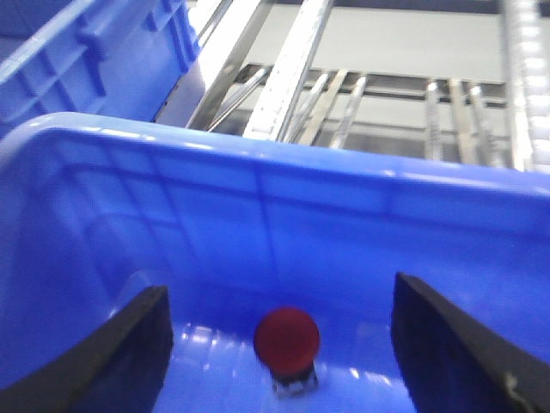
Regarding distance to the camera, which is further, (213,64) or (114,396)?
(213,64)

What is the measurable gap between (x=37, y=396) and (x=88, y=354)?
0.013 metres

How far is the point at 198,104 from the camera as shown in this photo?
1.605 ft

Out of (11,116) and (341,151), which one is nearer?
(341,151)

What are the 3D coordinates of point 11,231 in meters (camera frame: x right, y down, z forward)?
(-0.148, 0.019, 0.235)

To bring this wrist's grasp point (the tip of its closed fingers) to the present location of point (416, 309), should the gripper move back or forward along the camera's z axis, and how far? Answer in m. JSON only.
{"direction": "back", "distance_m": 0.018}

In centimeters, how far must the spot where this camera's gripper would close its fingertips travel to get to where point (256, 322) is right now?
21.2

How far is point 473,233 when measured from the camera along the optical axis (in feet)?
0.708

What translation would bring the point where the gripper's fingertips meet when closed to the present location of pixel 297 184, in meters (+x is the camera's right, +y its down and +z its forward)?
(0.010, -0.039, 0.104)

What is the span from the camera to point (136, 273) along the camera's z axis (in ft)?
1.145

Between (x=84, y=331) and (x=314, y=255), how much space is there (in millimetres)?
181

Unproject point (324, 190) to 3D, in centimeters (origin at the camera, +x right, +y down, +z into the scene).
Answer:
(2.4, -0.4, 22.0)

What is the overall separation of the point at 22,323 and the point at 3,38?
553mm

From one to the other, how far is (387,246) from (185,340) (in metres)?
0.169

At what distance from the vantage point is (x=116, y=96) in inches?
15.85

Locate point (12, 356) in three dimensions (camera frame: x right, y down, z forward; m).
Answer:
(-0.155, 0.093, 0.248)

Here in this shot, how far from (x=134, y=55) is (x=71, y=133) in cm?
20.8

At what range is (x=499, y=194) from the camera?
0.627ft

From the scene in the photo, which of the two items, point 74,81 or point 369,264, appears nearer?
point 369,264

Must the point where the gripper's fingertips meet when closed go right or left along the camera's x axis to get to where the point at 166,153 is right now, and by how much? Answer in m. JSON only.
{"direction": "left", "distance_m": 0.062}

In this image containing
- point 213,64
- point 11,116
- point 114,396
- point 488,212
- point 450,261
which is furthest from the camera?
point 213,64

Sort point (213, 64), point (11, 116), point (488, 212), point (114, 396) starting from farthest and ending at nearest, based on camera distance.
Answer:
1. point (213, 64)
2. point (11, 116)
3. point (488, 212)
4. point (114, 396)

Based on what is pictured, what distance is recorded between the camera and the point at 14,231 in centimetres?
23.7

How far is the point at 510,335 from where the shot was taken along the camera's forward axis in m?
0.287

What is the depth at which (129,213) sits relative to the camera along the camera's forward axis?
29.2 cm

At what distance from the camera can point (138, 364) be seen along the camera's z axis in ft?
0.306

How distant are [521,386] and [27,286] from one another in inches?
10.41
